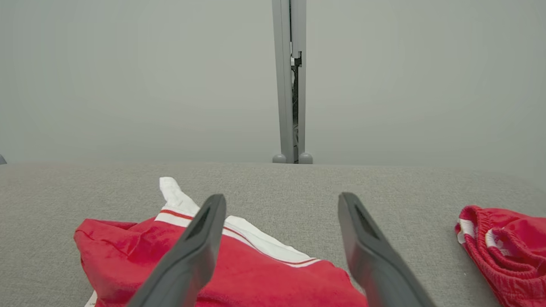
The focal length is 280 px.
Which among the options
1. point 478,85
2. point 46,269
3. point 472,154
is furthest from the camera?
point 472,154

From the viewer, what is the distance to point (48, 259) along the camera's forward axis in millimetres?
297

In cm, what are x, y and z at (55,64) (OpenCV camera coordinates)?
(-57.5, -23.6, 75.8)

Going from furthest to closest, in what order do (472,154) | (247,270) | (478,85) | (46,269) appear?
1. (472,154)
2. (478,85)
3. (46,269)
4. (247,270)

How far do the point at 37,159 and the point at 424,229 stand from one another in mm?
1135

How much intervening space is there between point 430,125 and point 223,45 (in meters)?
0.54

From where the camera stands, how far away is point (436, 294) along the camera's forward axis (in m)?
0.24

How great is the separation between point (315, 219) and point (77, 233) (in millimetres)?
238

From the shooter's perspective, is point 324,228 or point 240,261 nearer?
point 240,261

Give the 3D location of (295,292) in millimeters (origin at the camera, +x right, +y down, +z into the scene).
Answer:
(14, 87, 168)

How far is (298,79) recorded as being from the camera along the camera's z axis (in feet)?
2.29

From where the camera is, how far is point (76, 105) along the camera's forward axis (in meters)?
0.81

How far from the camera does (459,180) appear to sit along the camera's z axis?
1.365 feet

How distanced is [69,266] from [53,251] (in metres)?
0.04

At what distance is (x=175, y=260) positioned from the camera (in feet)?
0.24

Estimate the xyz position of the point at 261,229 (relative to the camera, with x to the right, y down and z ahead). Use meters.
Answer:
(-0.014, 0.089, 0.322)

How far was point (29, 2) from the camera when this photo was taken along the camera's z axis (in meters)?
0.69

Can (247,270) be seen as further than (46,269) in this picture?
No

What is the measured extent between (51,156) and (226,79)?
662mm

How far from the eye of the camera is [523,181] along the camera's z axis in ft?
1.38

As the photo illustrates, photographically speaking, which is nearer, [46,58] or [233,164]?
[233,164]

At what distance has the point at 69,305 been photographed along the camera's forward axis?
24.7cm

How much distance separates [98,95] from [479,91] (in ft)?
3.14
